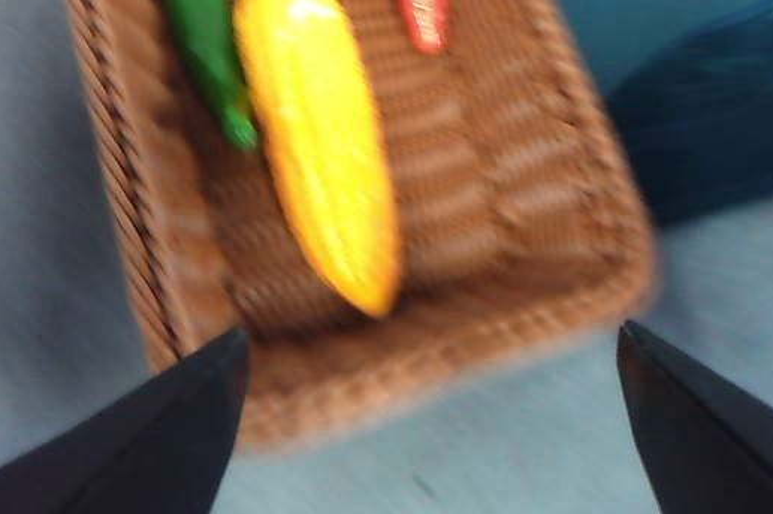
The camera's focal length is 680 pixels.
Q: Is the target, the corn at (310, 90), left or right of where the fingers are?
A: It's left for the corn at (310, 90).
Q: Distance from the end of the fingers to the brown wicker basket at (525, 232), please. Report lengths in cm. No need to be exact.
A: The gap is 20 centimetres.
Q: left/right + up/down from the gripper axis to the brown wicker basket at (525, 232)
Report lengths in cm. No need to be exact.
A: Move 4 centimetres right and 6 centimetres down.
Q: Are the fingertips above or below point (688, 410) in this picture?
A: The fingertips appear above point (688, 410) in the picture.
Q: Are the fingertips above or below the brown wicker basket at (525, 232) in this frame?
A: The fingertips appear below the brown wicker basket at (525, 232) in the frame.
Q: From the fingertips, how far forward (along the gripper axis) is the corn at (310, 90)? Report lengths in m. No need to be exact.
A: 0.16 metres forward.
